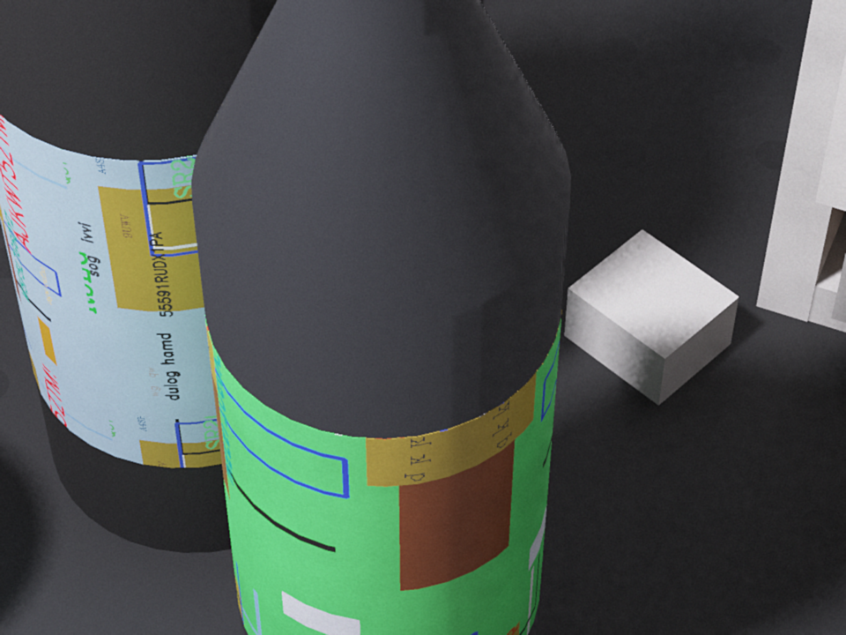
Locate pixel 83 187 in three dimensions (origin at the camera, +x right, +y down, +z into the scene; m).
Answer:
(-0.077, -0.029, 0.491)

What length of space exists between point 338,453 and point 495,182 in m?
0.071

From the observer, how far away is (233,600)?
1.937 ft

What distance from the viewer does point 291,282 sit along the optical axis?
41.1 cm

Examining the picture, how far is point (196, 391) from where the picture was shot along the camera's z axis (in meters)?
0.545

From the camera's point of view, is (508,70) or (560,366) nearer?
(508,70)

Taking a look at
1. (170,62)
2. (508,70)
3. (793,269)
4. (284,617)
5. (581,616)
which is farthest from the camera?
(793,269)

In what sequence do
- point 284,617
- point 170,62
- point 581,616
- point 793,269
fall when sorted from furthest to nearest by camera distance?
1. point 793,269
2. point 581,616
3. point 284,617
4. point 170,62

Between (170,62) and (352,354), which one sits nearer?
(352,354)

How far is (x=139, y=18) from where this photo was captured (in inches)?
17.69

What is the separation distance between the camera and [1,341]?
648mm

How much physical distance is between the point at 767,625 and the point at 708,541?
0.099ft

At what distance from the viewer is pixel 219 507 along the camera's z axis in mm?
585

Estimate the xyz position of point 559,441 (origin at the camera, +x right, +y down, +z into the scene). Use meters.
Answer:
(0.039, 0.036, 0.625)

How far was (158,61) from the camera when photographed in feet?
1.506

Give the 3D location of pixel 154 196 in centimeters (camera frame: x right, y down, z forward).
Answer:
(-6.0, -2.7, 49.0)

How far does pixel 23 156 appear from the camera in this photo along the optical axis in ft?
1.622

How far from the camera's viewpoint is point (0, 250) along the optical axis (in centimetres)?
67.2

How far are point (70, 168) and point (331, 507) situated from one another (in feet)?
0.323

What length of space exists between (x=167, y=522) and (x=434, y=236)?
211 mm

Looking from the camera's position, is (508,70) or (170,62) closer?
(508,70)
